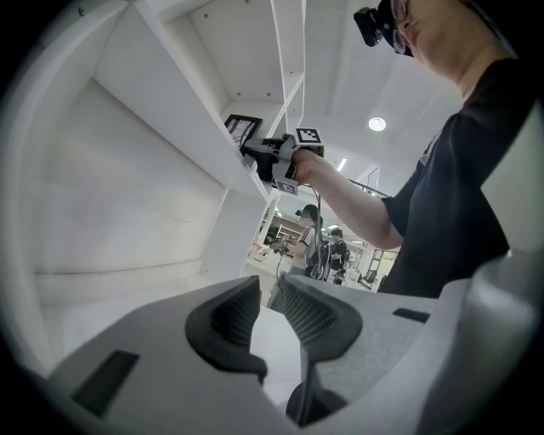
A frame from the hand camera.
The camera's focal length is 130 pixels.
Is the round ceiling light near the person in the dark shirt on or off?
On
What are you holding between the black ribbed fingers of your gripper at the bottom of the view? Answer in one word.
Nothing
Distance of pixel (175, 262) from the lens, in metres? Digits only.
0.470
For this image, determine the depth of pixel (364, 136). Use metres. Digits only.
3.512
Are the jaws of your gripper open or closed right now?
Partly open
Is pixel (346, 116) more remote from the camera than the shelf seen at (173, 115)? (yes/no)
Yes
